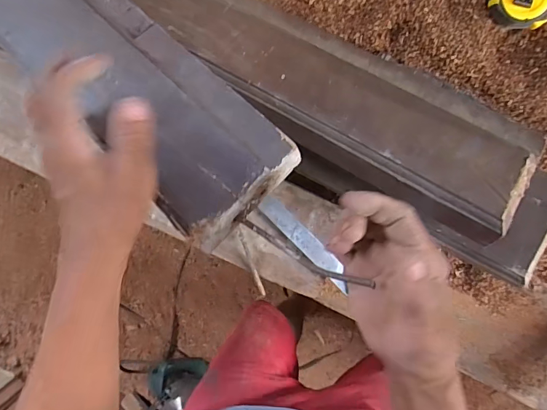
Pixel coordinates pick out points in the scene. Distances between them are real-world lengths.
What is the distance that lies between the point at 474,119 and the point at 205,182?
28.8cm

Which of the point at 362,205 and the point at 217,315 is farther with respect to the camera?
the point at 217,315

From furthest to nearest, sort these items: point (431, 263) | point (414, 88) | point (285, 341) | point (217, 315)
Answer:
1. point (217, 315)
2. point (285, 341)
3. point (414, 88)
4. point (431, 263)

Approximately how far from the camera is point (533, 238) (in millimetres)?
430

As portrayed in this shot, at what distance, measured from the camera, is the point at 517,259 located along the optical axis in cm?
43.4

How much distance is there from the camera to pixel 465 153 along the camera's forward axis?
0.387 metres

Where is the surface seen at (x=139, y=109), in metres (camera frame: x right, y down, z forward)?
(-0.092, -0.067, 0.283)

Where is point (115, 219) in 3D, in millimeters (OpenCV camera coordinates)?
(-112, 10, 296)

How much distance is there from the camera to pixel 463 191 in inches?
14.85

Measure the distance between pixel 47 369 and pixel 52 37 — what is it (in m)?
0.318

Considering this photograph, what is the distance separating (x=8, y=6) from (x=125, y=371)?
45.84 inches

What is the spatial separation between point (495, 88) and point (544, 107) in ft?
0.203

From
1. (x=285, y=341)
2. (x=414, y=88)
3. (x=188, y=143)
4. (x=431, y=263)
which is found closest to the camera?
(x=431, y=263)

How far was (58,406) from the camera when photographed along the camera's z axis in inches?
12.37

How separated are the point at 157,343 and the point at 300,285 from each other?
0.901 m

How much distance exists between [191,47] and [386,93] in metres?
0.220

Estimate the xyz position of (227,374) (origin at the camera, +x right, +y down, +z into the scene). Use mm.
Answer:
(-73, 276, 669)

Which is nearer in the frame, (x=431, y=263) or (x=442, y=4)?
(x=431, y=263)

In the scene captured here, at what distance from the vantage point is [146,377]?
1.328m

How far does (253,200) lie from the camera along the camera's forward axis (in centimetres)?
37.3

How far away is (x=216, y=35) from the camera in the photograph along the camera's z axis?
45.6cm

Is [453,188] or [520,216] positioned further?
[520,216]

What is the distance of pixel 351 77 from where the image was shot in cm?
42.5
